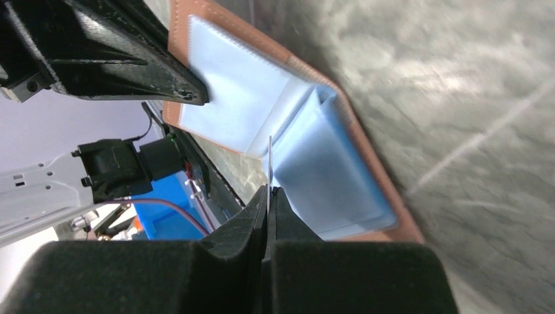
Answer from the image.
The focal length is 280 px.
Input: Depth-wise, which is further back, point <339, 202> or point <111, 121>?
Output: It's point <111, 121>.
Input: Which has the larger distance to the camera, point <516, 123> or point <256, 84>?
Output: Farther: point <256, 84>
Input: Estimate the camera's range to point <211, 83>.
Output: Point <211, 83> sits about 15.8 cm away.
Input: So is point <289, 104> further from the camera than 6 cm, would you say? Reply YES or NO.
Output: YES
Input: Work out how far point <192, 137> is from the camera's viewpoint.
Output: It's 43.3 cm away.
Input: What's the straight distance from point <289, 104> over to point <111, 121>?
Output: About 67.6 cm.
